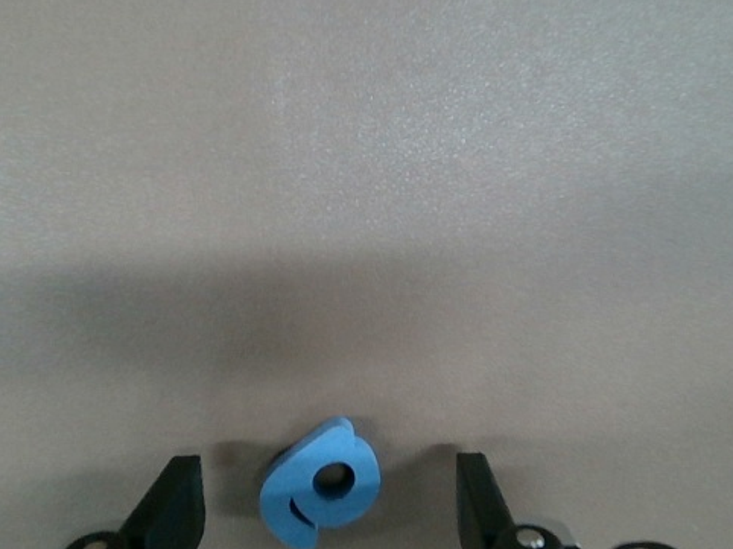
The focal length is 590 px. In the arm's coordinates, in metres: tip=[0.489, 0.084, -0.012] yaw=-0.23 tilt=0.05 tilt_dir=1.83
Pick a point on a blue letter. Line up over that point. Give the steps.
Blue letter: pixel (321, 481)
Where the gripper would land: (328, 478)
Offset right in the picture ≈ 0.000 m
Offset up in the picture ≈ 0.002 m
Picture right, in the arm's axes = (cos(yaw), sin(yaw)) = (cos(-0.23), sin(-0.23)) = (0.974, -0.228)
Picture up, in the arm's axes = (-sin(yaw), cos(yaw)) = (0.228, 0.974)
Move = offset right × picture right + offset up × picture up = 0.000 × (0.974, -0.228) + 0.002 × (0.228, 0.974) = (0.000, 0.002) m
New position = tip + move = (0.489, 0.084) + (0.000, 0.002) = (0.489, 0.086) m
Distance to move = √(0.000² + 0.002²) = 0.002 m
Lined up already (within 0.02 m)? 0.002 < 0.02, so yes
